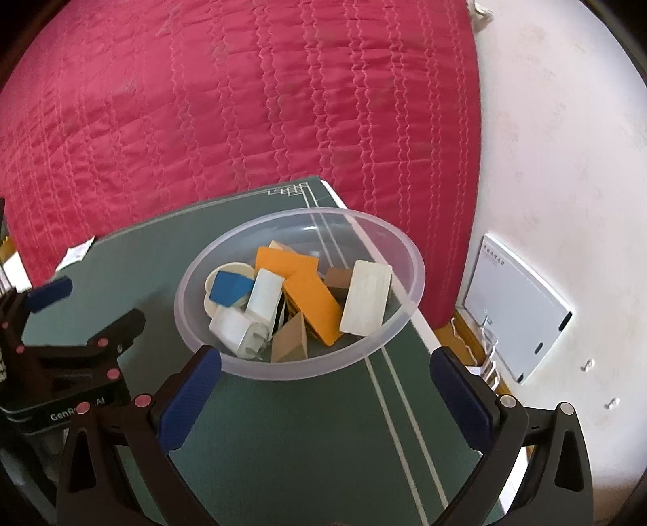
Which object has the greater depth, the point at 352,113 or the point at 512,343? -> The point at 512,343
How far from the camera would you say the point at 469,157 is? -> 58.8 cm
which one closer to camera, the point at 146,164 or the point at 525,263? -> The point at 146,164
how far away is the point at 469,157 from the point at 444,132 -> 12.4 cm
